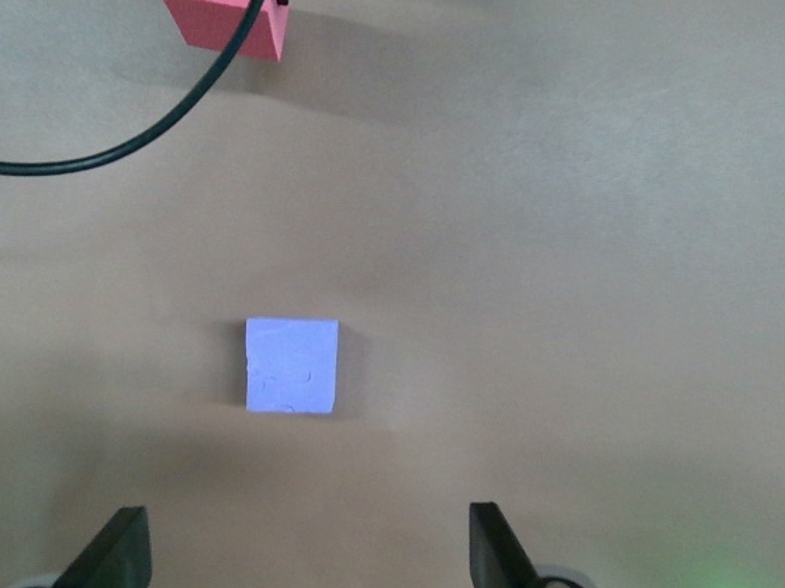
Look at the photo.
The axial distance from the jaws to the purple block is 19.9 cm.
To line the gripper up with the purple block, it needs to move 2.6 cm to the left.
